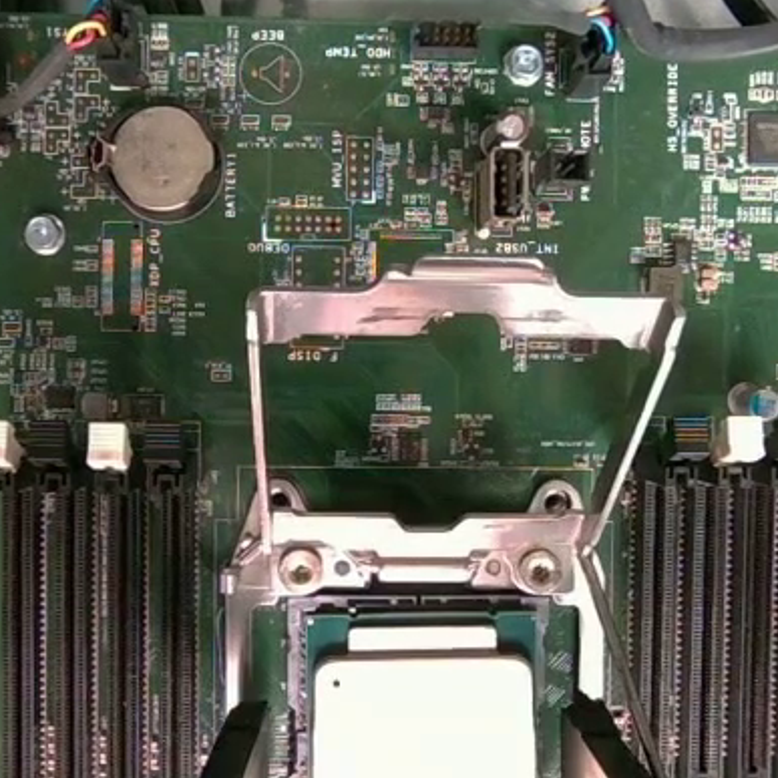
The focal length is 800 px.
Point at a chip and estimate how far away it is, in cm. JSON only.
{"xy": [772, 133], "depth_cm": 15.9}
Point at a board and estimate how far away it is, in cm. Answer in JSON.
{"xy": [710, 193], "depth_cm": 16.0}
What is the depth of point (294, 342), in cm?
15.7
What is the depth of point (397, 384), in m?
0.16
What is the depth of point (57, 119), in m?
0.15
